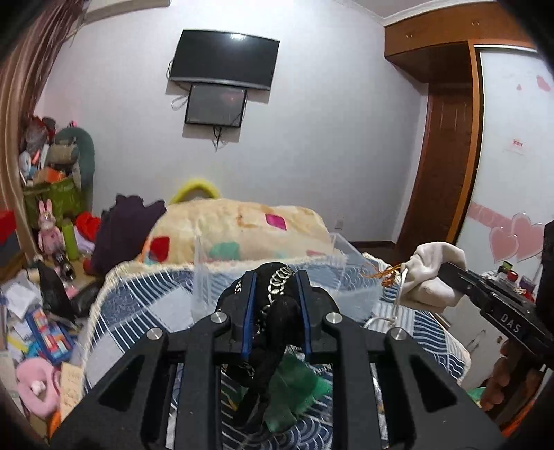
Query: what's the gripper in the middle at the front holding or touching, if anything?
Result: a dark patterned cloth
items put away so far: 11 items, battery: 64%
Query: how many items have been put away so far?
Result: 11 items have been put away so far.
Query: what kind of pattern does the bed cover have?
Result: it has blue and white stripes with rows of small motifs.
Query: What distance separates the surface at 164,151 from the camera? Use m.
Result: ~1.30m
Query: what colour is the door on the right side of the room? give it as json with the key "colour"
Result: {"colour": "brown"}
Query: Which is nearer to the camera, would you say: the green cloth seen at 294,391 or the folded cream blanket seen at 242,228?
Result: The green cloth
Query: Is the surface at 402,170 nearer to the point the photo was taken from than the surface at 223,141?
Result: No
